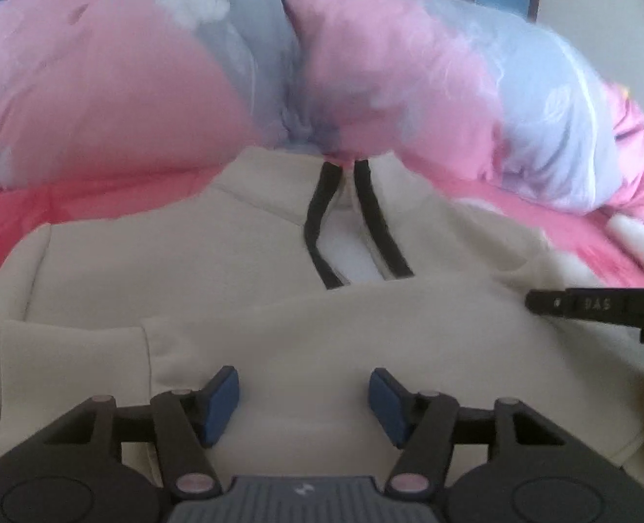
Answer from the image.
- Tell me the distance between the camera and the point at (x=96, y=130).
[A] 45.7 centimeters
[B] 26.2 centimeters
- [B] 26.2 centimeters
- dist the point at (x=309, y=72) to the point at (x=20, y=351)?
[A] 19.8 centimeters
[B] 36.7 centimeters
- [B] 36.7 centimeters
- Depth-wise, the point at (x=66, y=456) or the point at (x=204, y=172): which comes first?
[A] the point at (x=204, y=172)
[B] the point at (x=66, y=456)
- [B] the point at (x=66, y=456)
